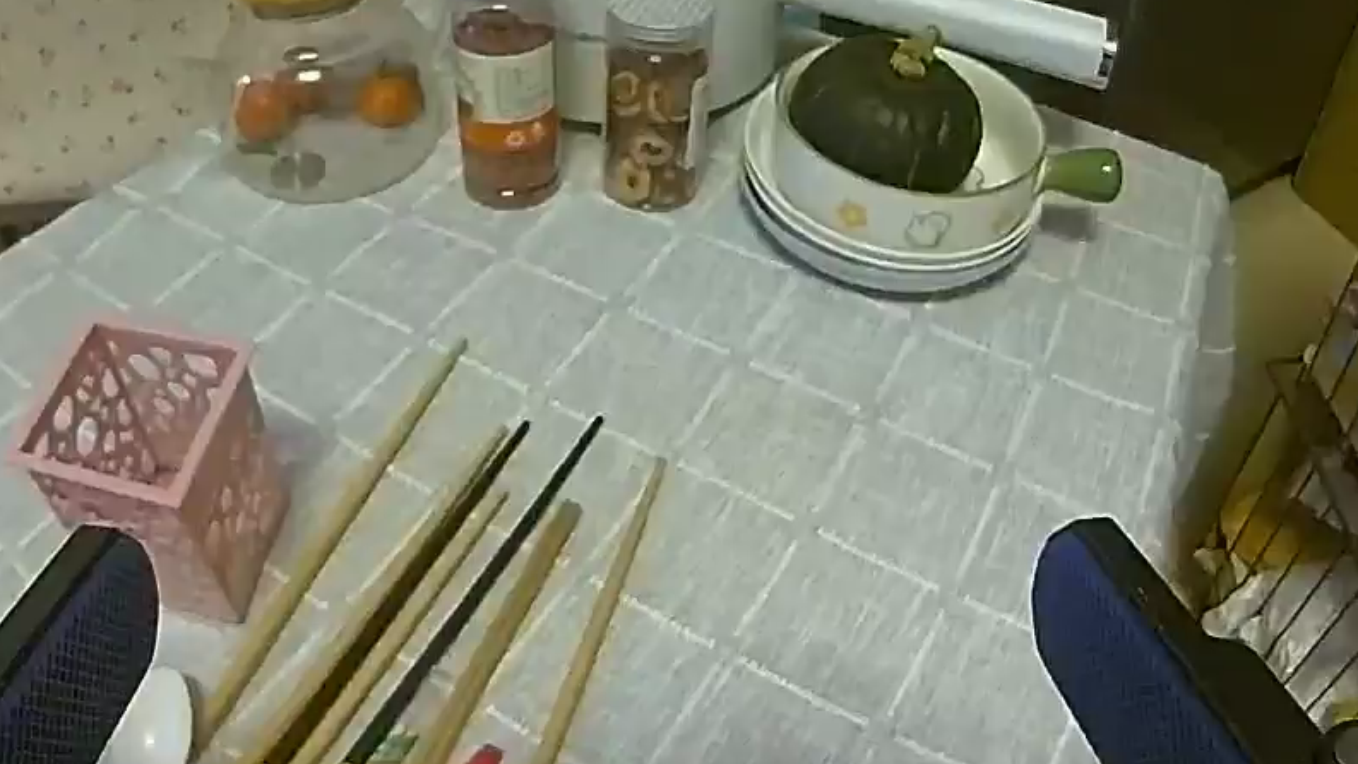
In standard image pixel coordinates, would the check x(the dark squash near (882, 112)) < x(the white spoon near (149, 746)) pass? no
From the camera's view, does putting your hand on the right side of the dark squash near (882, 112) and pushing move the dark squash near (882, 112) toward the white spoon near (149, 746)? yes
